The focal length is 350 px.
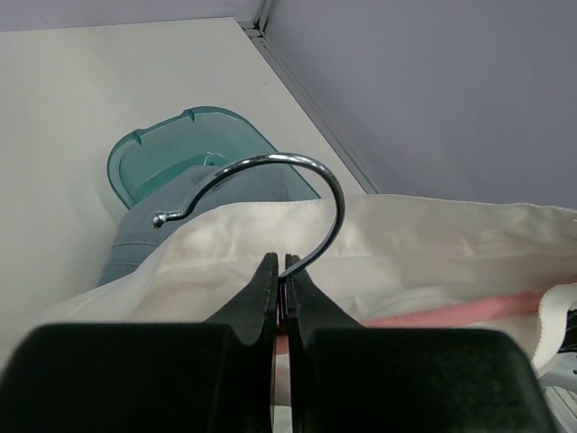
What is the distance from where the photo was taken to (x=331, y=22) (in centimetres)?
75.8

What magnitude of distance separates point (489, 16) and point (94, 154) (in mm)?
658

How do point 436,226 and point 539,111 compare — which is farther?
point 539,111

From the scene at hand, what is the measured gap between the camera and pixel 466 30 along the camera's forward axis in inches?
22.47

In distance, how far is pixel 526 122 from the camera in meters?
0.56

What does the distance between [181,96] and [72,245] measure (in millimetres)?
352

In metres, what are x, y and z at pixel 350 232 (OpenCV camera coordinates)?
(0.033, 0.007, 0.190)

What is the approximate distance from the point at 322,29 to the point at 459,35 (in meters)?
0.32

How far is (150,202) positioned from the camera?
0.43 meters

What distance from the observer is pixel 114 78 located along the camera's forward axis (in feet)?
2.10

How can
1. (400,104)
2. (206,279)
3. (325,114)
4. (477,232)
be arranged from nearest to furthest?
(477,232) < (206,279) < (400,104) < (325,114)

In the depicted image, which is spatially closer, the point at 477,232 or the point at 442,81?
the point at 477,232

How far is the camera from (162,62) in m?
0.70

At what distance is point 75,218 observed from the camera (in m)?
0.50

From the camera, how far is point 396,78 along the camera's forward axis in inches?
27.45

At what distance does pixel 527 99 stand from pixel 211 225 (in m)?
0.58

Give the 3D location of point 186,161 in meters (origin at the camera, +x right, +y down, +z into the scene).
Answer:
(-0.178, -0.101, 0.603)
